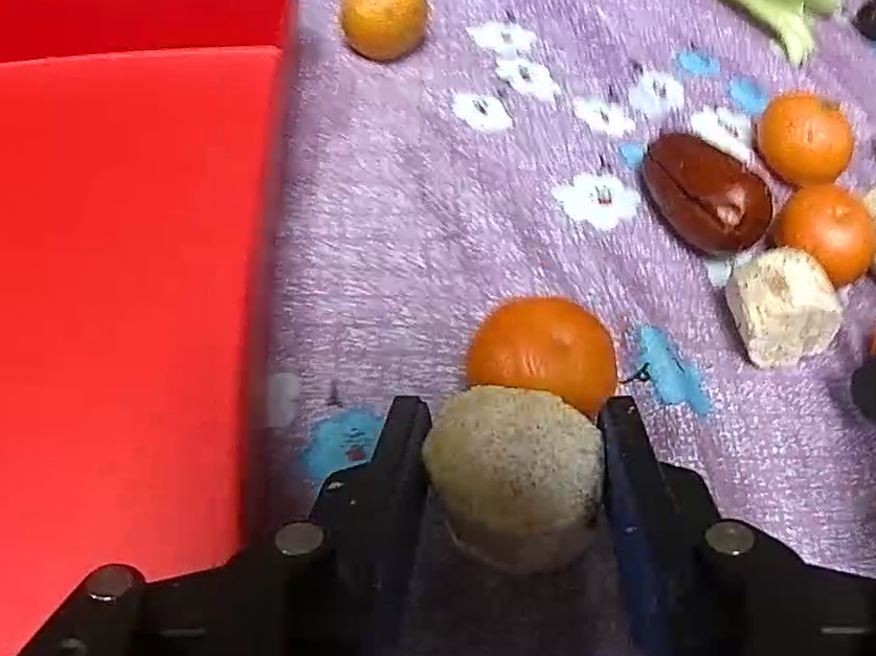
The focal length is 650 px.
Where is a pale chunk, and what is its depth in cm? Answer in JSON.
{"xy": [781, 299], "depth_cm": 15.5}
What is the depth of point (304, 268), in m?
0.17
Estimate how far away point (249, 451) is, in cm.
11.0
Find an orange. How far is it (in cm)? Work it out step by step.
Location: (555, 346)
Opposite edges: (477, 331), (615, 367)
Apparent size = √((615 − 477)² + (367 − 331)²) = 143 px
Physical size ≈ 3.2 cm
Depth = focal length × physical size ÷ apparent size = 650 × 3.2 ÷ 143 = 14.5 cm
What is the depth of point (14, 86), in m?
0.19
